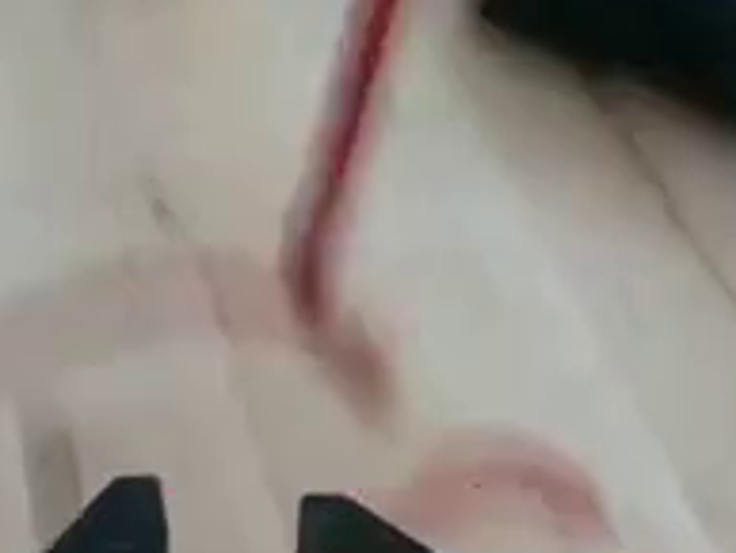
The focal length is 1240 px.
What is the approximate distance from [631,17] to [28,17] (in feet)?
0.530

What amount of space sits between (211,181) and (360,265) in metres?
0.039

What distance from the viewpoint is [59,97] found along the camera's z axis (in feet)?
0.936

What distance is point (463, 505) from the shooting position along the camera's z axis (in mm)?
238

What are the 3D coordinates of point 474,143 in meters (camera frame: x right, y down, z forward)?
(0.025, -0.034, 0.328)

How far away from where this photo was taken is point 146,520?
95 millimetres

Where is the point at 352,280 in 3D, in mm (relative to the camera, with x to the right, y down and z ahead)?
(-5, 1, 273)

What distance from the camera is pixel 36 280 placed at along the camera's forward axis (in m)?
0.240

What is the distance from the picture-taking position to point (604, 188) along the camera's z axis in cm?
33.3

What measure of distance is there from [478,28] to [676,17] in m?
0.053

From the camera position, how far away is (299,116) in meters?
0.311

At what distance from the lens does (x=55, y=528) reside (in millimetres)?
201

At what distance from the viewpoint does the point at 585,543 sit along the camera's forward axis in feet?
0.794

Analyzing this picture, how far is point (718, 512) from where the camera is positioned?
26.1 cm

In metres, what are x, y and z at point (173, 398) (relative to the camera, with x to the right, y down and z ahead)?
(-0.037, 0.023, 0.231)
